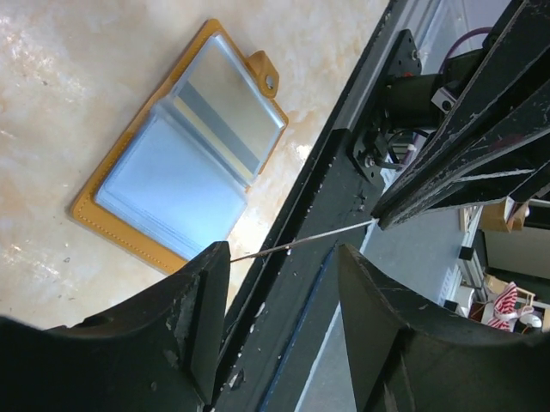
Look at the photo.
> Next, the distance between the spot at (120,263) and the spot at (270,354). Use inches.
7 inches
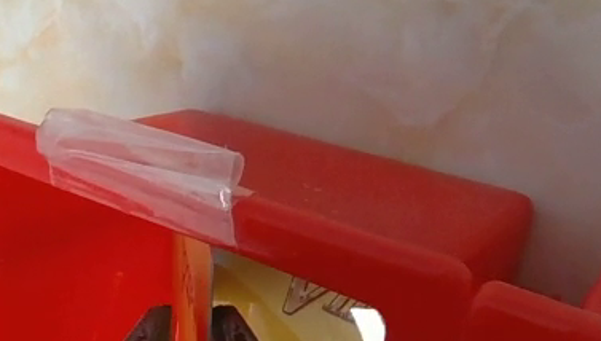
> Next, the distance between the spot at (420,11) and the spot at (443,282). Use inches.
4 inches
